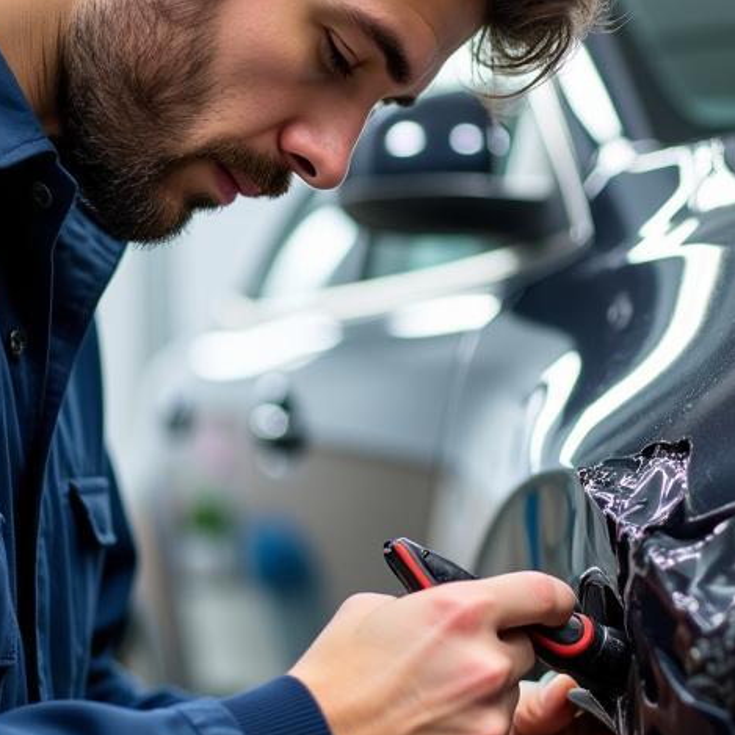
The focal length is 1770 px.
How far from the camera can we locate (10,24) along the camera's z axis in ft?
4.03

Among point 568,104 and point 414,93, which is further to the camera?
point 568,104

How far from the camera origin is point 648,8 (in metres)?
1.98

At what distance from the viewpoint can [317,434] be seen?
2121mm

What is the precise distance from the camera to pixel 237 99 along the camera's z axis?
48.8 inches

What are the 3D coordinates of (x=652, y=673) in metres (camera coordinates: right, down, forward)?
(0.16, 0.17, 1.01)

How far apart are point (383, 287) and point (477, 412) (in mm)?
684

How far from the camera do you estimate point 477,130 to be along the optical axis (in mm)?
1873

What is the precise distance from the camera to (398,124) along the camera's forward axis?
1.88 m

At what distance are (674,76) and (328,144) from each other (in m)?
0.73

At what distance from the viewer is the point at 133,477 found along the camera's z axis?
10.4ft

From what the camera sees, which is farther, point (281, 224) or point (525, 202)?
point (281, 224)

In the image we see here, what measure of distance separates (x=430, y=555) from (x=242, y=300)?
1.99m

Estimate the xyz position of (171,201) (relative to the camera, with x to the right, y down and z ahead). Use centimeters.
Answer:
(-15, -12, 131)

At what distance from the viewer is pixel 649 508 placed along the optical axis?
1.06m

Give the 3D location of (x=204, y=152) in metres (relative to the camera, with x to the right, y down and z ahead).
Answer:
(-0.12, -0.16, 1.27)

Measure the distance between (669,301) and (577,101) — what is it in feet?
1.92

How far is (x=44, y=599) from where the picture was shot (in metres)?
1.32

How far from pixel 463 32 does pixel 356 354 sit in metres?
0.82

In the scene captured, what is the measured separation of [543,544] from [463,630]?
28 cm

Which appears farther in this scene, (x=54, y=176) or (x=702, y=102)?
(x=702, y=102)

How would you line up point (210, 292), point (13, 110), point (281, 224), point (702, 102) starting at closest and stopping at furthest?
point (13, 110)
point (702, 102)
point (281, 224)
point (210, 292)

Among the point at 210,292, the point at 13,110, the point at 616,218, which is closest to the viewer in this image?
the point at 13,110
